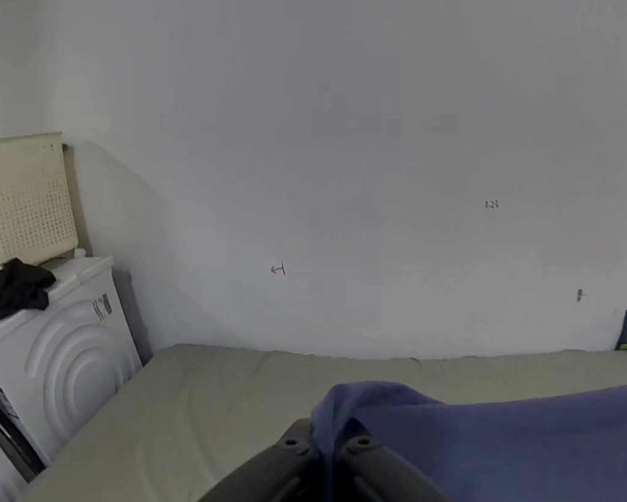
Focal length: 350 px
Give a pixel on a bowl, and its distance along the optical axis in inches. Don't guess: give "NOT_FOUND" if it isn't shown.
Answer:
NOT_FOUND
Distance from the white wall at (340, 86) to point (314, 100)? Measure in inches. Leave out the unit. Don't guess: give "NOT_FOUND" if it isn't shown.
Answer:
3.2
